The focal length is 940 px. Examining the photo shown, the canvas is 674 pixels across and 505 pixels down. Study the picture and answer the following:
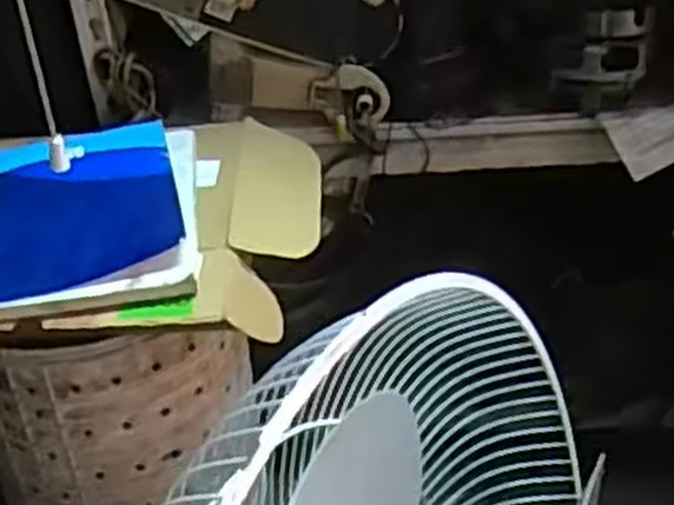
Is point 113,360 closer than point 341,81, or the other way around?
point 113,360

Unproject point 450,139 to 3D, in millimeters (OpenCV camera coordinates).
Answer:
(106, -107, 882)

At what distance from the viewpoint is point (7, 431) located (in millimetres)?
758

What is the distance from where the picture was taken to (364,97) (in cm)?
85.2

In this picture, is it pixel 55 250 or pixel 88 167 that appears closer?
pixel 55 250

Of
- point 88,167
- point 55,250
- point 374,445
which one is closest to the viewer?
point 374,445

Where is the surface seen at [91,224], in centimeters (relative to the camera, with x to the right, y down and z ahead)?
(-18.0, -2.1, 67.9)

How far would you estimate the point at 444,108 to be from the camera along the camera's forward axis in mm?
871

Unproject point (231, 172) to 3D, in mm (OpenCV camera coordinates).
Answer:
(-85, -65, 750)

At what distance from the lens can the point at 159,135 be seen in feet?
2.558

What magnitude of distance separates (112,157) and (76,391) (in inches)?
7.49

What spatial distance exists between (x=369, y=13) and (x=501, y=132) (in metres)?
0.168

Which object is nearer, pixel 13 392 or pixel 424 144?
pixel 13 392

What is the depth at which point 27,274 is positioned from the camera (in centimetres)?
63.7

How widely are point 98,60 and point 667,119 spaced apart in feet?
1.700

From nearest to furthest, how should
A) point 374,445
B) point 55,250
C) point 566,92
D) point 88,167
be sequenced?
point 374,445 < point 55,250 < point 88,167 < point 566,92

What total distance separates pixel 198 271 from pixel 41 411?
0.656 ft

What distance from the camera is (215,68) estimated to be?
34.44 inches

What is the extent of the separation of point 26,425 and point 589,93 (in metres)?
0.551

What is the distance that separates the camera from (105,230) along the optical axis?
2.207 feet

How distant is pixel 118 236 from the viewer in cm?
66.7

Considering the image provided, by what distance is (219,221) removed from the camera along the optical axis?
687mm

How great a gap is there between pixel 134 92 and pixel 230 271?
0.273m
